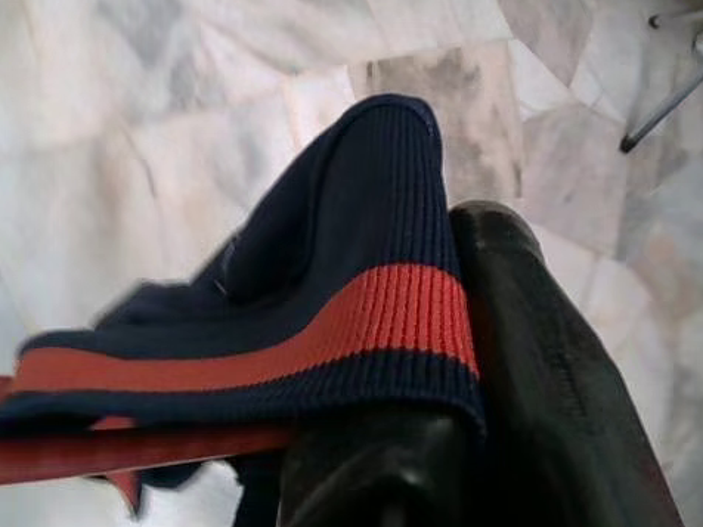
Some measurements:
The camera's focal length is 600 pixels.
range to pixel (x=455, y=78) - 1.097 meters
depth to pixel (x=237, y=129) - 0.909 meters
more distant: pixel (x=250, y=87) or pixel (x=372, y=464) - pixel (x=250, y=87)
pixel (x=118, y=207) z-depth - 0.826 meters
